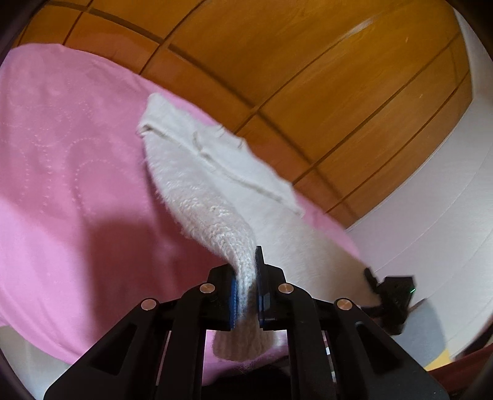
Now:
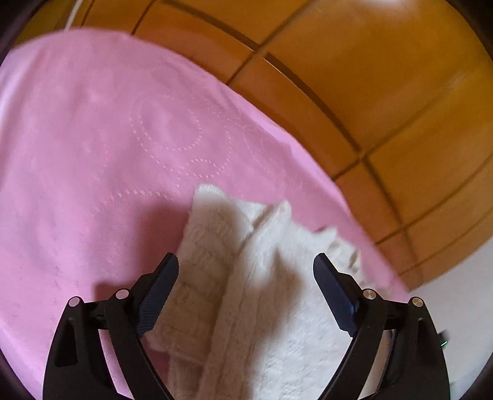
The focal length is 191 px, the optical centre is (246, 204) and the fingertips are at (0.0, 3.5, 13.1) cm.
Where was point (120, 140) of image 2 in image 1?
[76, 114]
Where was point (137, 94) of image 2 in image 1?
[81, 88]
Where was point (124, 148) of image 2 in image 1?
[80, 118]
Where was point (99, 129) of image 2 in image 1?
[62, 109]
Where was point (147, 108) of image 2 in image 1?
[88, 96]
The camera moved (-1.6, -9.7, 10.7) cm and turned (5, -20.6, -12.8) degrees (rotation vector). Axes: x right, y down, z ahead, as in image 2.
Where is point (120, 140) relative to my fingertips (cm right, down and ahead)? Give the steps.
In image 1: (76, 114)
Lens distortion: too large to triangulate
Depth by eye: about 15.3 cm
Right of the camera: about -12.7 cm
Down from the camera: about -6.5 cm
From the fingertips = (right, down, depth) - fingertips = (-12.7, -6.5, 15.3) - (0.0, 3.5, 13.1) = (-12.7, -10.0, 2.2) cm
Would closing now pinch that exact spot? no
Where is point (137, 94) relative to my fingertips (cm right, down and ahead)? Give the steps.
In image 1: (81, 88)
Lens distortion: too large to triangulate
Depth by eye: about 19.8 cm
Right of the camera: about -15.0 cm
Down from the camera: about -15.2 cm
From the fingertips = (right, down, depth) - fingertips = (-15.0, -15.2, 19.8) - (0.0, 3.5, 13.1) = (-15.0, -18.7, 6.7) cm
Would closing now pinch that exact spot? no
